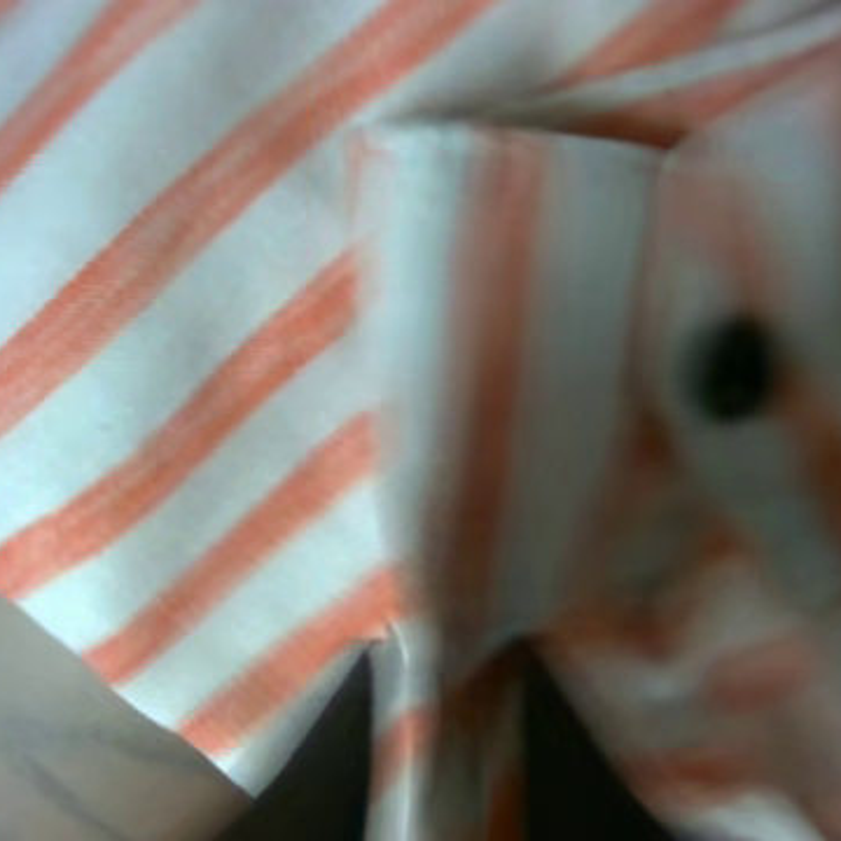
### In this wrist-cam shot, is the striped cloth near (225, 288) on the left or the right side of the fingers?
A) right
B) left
B) left

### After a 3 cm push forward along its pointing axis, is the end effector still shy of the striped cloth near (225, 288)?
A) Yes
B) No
A) Yes

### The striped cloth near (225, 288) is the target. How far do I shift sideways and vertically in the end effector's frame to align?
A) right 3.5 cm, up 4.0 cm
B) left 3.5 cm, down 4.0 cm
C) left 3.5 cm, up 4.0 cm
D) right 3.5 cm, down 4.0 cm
C) left 3.5 cm, up 4.0 cm

